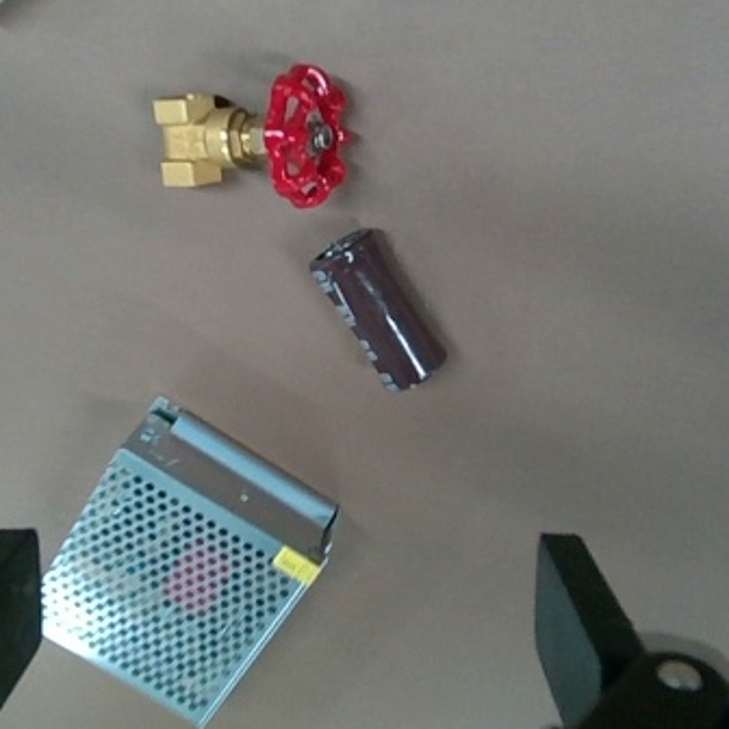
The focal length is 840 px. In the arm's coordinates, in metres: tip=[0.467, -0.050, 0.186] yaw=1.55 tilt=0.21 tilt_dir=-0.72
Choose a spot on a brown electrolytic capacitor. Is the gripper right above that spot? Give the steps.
Brown electrolytic capacitor: pixel (350, 272)
Where the gripper would land: (374, 311)
Error right in the picture ≈ -0.009 m
Error up in the picture ≈ 0.015 m
Picture right, in the arm's axes = (cos(yaw), sin(yaw)) = (cos(1.55), sin(1.55)) = (0.021, 1.000)
Picture up, in the arm's axes = (-sin(yaw), cos(yaw)) = (-1.000, 0.021)
Move = error right × picture right + error up × picture up = -0.009 × (0.021, 1.000) + 0.015 × (-1.000, 0.021) = (-0.015, -0.009) m
New position = tip + move = (0.467, -0.050) + (-0.015, -0.009) = (0.452, -0.059) m
Length of the move = √((-0.015)² + (-0.009)²) = 0.017 m
Lined up (within 0.02 m)? 0.017 < 0.02, so yes
